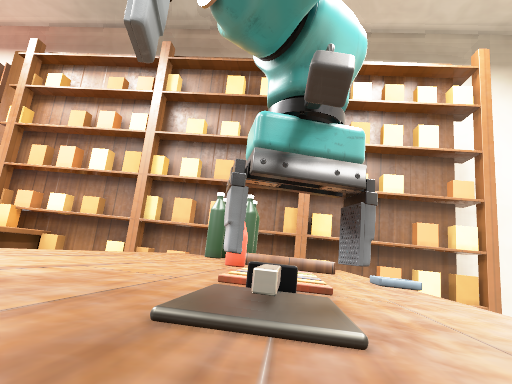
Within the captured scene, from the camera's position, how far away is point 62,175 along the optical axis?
3347 millimetres

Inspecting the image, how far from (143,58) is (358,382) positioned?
20.8 centimetres

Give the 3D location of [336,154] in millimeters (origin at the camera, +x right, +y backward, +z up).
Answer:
(65, -250, 30)

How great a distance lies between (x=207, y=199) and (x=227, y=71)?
1.45 meters

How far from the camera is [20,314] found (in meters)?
0.16

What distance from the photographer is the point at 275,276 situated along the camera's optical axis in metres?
0.21

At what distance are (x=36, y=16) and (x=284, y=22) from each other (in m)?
6.00

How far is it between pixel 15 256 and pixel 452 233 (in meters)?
3.12

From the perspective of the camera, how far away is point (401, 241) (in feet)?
9.36

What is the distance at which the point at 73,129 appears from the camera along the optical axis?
329.5 centimetres

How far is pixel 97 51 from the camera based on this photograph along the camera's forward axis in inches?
180.91

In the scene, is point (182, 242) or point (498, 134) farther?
point (498, 134)

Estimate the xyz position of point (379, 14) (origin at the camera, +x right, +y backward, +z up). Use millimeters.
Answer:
(1559, -3886, 2241)

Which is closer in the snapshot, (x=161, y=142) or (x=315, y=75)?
(x=315, y=75)

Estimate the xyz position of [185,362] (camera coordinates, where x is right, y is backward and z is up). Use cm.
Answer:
(-2.7, -11.6, -6.4)

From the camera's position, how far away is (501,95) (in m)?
3.84

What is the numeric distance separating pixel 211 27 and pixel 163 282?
4.80m

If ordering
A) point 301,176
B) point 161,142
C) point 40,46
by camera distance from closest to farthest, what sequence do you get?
1. point 301,176
2. point 161,142
3. point 40,46

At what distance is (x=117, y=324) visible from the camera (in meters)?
0.16

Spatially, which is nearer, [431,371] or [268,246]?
[431,371]

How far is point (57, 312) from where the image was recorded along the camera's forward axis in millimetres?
168

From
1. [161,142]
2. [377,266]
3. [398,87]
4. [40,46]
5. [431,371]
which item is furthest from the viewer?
[40,46]

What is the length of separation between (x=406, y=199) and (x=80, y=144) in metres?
3.44
